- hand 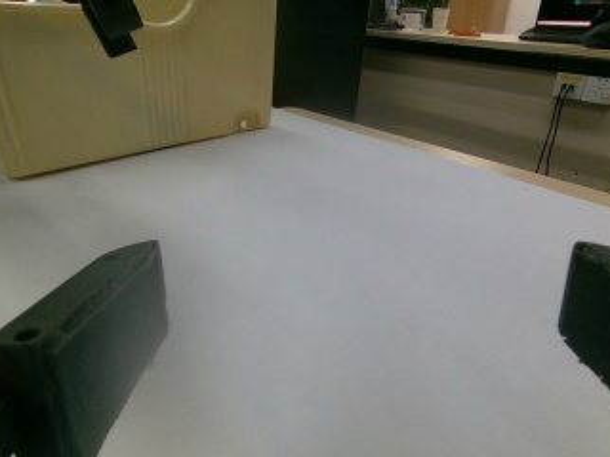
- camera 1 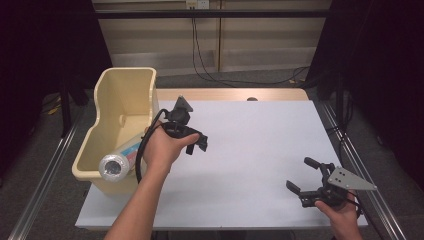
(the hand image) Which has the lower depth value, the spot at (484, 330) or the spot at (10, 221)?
The spot at (484, 330).
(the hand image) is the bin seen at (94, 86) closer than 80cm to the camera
Yes.
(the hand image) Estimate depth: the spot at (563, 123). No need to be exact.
130cm.
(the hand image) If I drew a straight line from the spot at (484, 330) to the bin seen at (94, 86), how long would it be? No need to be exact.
42cm.
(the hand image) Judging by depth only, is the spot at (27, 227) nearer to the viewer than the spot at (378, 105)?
Yes.
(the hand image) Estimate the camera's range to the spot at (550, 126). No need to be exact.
133cm.
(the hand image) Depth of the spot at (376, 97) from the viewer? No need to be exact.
182cm.
